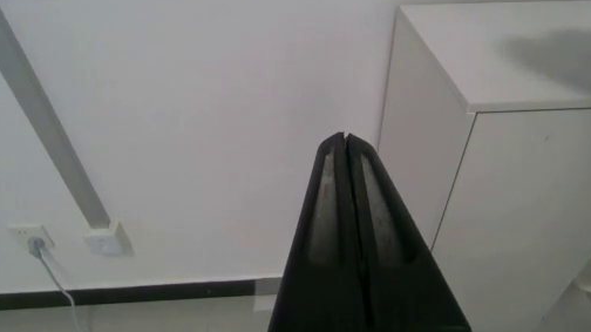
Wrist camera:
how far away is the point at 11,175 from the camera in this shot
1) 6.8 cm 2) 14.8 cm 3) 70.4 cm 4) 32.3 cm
3) 70.4 cm
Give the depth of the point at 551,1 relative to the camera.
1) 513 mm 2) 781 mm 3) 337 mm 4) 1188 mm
1) 513 mm
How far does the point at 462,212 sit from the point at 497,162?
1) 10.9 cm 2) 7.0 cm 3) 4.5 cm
2) 7.0 cm
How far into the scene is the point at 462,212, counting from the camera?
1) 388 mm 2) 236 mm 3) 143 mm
1) 388 mm
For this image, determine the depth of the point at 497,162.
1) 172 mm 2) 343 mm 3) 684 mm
2) 343 mm
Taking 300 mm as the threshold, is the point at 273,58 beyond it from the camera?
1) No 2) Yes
2) Yes
